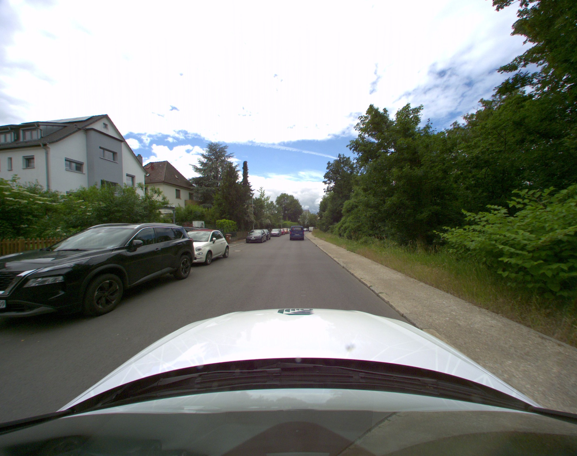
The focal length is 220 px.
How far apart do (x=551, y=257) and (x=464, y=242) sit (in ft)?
3.56

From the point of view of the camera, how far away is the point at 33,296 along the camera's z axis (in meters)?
3.36

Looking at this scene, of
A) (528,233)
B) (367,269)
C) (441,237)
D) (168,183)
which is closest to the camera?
(528,233)

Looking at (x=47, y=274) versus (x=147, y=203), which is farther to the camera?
(x=147, y=203)

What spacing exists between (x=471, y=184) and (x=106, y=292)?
18115mm

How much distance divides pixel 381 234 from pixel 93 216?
23.4 meters

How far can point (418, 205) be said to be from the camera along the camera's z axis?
13.5 meters

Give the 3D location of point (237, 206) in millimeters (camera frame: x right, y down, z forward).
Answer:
(-6839, -2421, 26910)

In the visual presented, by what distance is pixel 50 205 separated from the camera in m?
7.50

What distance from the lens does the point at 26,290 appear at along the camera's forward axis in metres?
3.23

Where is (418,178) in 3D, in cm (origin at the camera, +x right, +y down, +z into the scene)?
(745, -280, 1274)

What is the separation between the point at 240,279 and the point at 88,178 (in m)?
22.0

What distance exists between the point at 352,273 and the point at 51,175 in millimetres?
23988

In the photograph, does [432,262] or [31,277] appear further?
[432,262]

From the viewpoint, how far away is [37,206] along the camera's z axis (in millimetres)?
7291

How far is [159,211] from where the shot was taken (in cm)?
1068

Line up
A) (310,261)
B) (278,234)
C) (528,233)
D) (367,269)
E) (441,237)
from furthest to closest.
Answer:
(278,234) > (310,261) > (367,269) > (441,237) > (528,233)

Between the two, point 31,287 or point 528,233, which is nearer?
point 31,287

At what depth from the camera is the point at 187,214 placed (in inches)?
1081

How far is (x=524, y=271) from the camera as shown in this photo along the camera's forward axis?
3.34 metres

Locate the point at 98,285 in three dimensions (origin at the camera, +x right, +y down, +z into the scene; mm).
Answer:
(-3466, 1027, 3854)

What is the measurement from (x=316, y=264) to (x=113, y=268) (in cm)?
667

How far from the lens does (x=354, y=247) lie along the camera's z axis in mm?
14020
